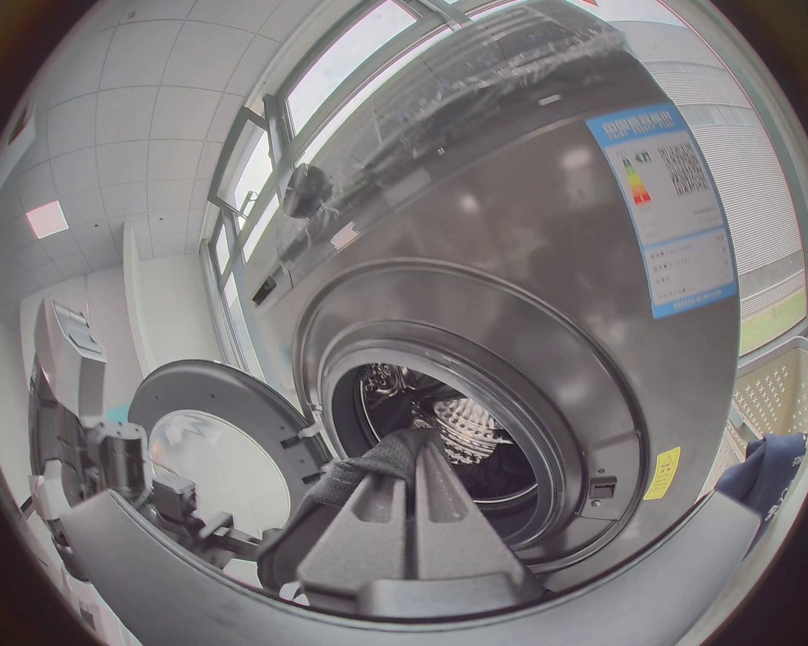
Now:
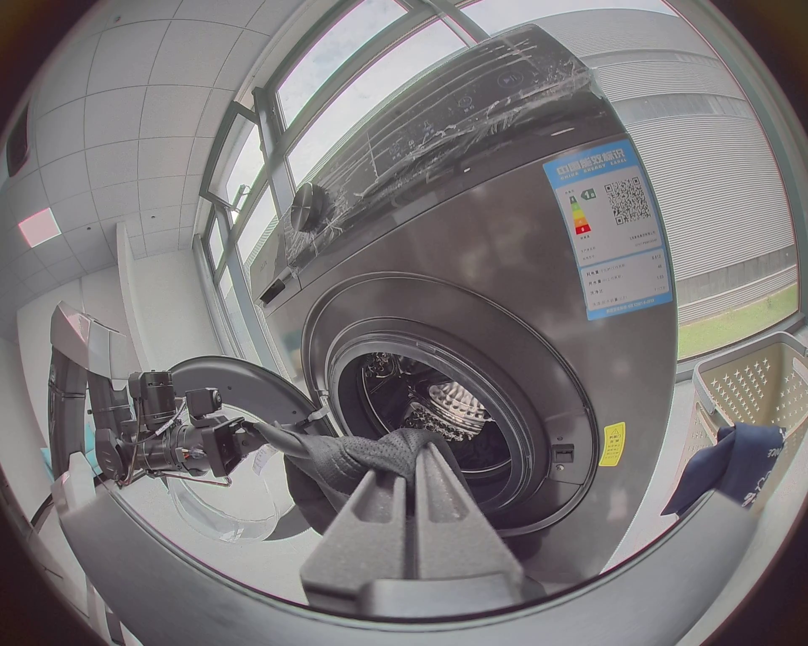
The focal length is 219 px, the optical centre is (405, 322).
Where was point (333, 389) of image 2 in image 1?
[327, 403]
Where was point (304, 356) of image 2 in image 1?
[296, 363]
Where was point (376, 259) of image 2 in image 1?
[378, 244]
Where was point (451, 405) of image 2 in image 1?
[457, 424]
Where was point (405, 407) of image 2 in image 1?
[408, 425]
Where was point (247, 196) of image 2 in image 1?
[254, 202]
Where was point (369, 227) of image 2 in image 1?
[370, 206]
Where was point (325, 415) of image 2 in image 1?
[317, 433]
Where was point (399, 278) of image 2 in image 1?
[406, 268]
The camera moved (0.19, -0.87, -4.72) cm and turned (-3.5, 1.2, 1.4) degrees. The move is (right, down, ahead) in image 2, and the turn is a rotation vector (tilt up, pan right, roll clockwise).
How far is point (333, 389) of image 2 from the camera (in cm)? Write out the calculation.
Match in image 1: (327, 403)
Lens distortion: small
Corrected for the turn = (327, 403) rotated by (3.5, -1.2, -1.4) degrees = (325, 391)
Parallax in x = 325 - 333 = -8 px, too small to triangulate
Depth ≈ 34.7 cm
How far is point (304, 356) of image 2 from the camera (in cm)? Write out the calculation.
Match in image 1: (296, 363)
Lens distortion: too large to triangulate
Depth ≈ 36.9 cm
